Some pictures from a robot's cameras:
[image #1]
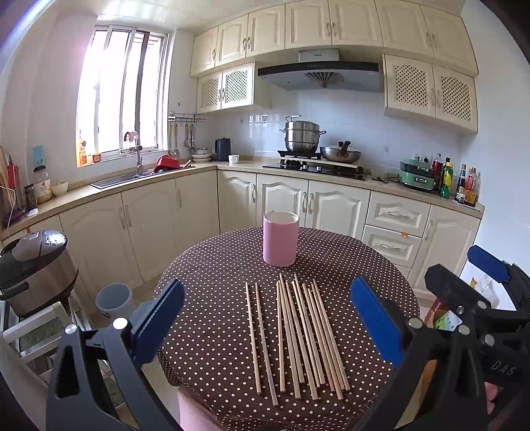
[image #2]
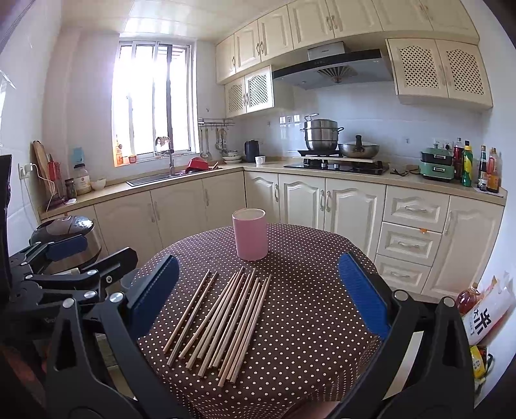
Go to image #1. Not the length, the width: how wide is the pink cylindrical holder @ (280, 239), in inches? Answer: 3.1
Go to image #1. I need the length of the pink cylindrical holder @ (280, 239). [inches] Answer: 5.3
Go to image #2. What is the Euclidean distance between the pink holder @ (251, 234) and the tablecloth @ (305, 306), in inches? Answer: 8.4
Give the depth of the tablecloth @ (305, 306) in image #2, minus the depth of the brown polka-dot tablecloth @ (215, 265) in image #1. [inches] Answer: -6.2
